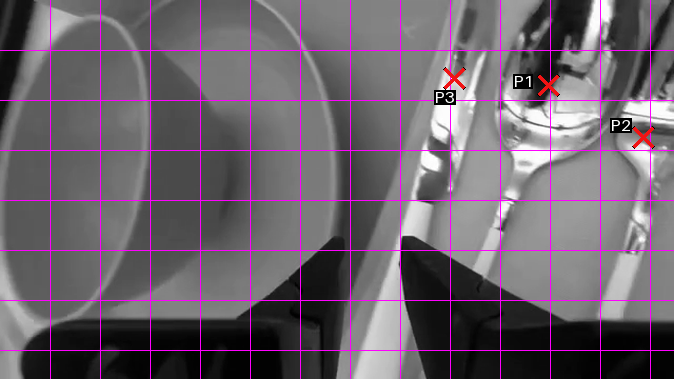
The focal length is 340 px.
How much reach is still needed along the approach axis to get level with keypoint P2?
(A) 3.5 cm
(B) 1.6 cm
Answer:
(B)
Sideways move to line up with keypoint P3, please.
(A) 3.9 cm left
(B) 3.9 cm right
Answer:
(B)
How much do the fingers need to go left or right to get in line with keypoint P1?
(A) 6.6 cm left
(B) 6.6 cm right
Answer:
(B)
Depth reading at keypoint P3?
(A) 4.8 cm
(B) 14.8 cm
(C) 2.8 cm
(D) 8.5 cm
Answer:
(B)
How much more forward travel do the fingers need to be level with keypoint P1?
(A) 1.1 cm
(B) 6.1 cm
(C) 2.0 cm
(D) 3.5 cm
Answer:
(D)
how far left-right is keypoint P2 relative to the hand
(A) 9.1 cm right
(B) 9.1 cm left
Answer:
(A)
